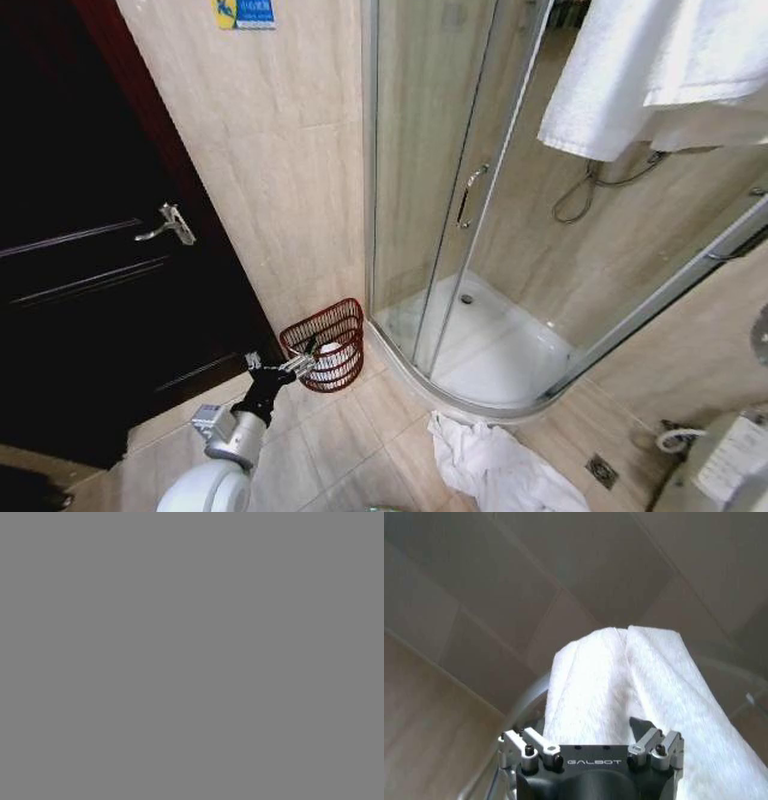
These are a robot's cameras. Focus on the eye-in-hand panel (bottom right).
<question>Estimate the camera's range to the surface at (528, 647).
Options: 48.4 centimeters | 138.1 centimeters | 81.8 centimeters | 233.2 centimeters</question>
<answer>81.8 centimeters</answer>
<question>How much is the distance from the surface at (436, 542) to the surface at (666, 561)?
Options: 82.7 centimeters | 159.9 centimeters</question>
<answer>82.7 centimeters</answer>
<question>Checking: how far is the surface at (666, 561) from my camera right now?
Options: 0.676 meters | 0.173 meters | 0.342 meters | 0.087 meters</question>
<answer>0.676 meters</answer>
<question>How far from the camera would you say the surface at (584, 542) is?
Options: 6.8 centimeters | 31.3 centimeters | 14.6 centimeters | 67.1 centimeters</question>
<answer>67.1 centimeters</answer>
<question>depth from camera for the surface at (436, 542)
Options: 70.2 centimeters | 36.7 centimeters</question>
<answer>70.2 centimeters</answer>
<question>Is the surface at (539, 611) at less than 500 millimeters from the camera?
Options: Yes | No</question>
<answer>No</answer>
